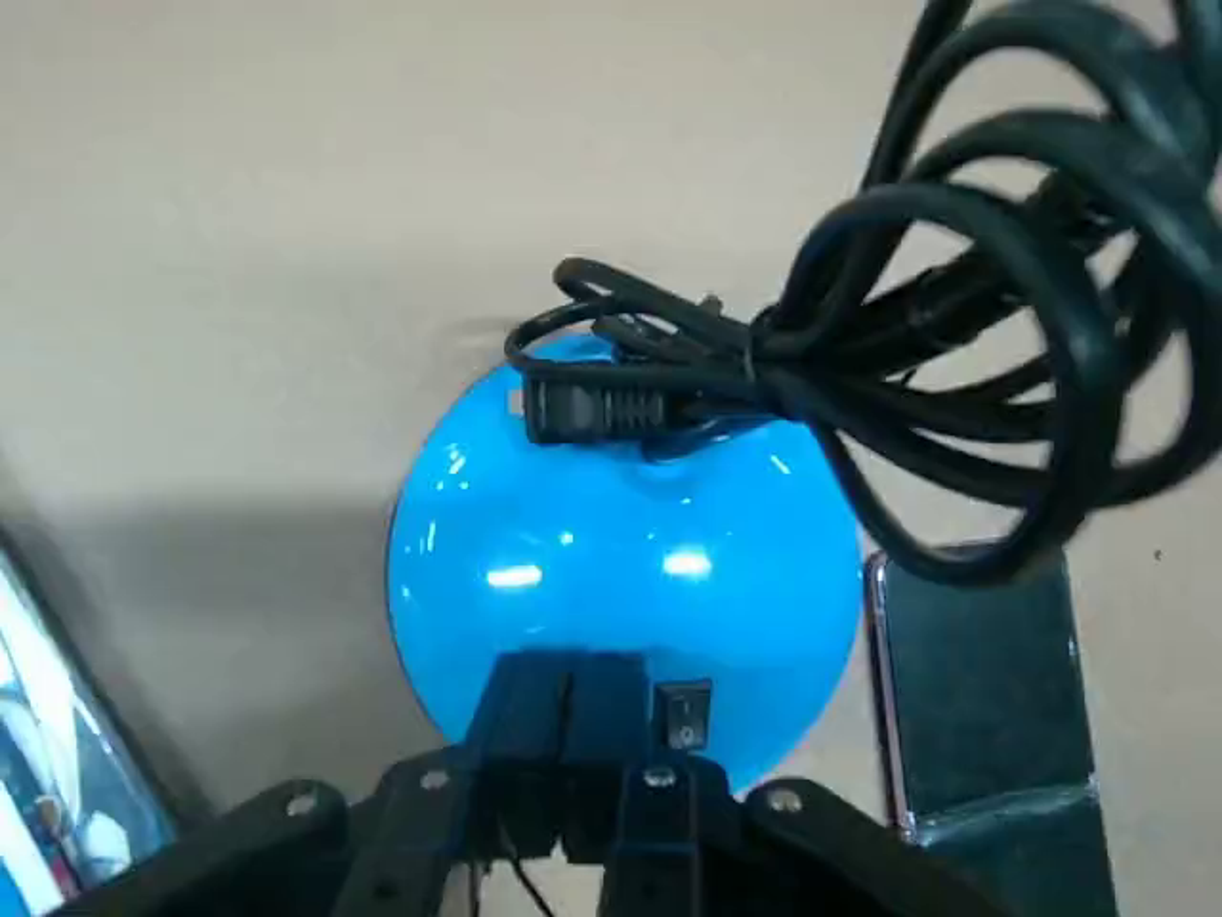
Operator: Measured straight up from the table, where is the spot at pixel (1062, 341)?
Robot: about 6.7 inches
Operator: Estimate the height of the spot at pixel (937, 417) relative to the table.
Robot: about 5.3 inches
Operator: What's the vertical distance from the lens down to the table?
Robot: about 8.3 inches
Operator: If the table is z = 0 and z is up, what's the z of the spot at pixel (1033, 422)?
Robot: about 5.8 inches
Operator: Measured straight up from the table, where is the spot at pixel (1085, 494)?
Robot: about 6.5 inches
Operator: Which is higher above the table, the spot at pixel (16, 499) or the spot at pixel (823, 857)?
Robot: the spot at pixel (823, 857)
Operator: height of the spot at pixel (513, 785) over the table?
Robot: about 3.7 inches
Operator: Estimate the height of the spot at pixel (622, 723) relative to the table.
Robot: about 3.6 inches
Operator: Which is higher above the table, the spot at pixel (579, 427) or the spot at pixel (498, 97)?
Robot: the spot at pixel (579, 427)
